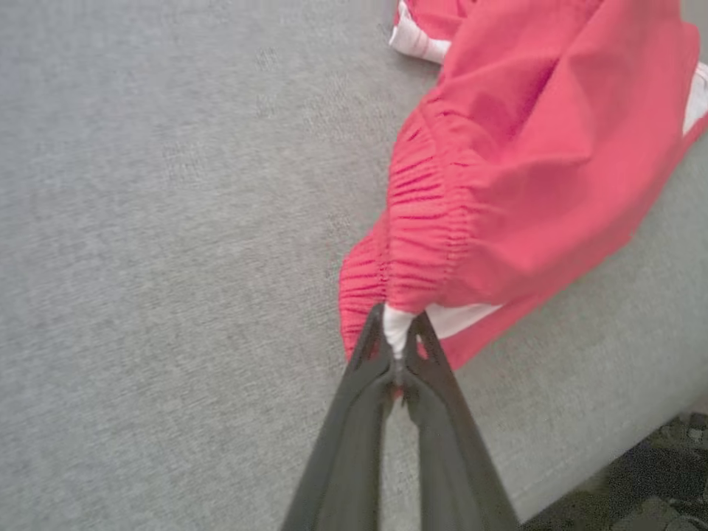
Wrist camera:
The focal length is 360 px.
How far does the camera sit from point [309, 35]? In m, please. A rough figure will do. About 0.19 m
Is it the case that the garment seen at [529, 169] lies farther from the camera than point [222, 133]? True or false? False
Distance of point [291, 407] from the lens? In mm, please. About 135 mm
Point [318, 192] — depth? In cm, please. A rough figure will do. About 16 cm
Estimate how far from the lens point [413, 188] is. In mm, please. About 97 mm
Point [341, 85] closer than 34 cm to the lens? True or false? True
